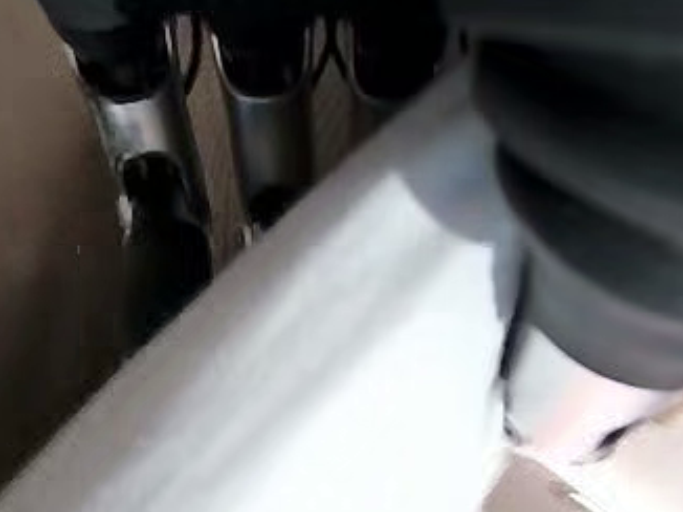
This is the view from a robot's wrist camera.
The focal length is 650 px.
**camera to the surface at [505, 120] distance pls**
Approximately 0.066 m.

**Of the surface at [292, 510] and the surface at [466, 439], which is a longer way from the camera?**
Farther: the surface at [466, 439]

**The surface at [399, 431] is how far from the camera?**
The surface at [399, 431] sits about 0.077 m away.

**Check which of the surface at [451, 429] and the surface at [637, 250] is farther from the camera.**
The surface at [451, 429] is deeper.

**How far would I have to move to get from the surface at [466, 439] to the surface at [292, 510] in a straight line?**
Around 0.035 m.

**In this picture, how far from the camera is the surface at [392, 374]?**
It's 0.072 m away.

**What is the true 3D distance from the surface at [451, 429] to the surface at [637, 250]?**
It's about 0.035 m.

